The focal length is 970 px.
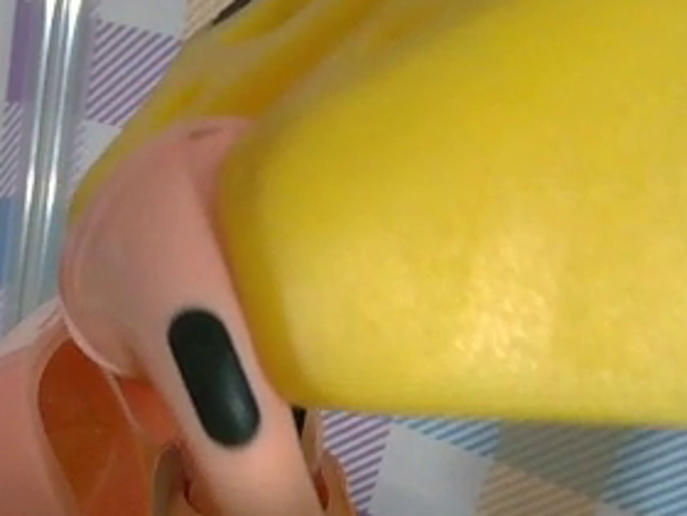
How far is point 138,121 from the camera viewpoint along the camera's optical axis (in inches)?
2.96

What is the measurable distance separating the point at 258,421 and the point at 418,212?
1.5 centimetres

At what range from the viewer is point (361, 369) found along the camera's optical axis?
52 mm

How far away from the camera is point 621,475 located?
2.438 ft

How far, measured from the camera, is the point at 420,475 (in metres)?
0.81

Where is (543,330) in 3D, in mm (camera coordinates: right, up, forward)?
(10, -4, 52)

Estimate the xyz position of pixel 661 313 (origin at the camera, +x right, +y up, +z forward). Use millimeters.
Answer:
(16, -3, 52)

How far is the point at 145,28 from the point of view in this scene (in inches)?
33.77

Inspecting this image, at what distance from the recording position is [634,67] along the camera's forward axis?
0.05 metres

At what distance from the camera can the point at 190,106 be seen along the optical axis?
2.78 inches

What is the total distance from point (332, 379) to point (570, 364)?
0.041 feet

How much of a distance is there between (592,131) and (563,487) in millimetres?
753

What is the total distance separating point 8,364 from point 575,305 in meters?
0.04

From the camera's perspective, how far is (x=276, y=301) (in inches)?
2.02

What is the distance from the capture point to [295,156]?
0.05 meters

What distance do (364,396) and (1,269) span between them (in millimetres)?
915

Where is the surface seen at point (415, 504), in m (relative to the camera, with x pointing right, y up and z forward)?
(0.061, -0.210, 0.814)
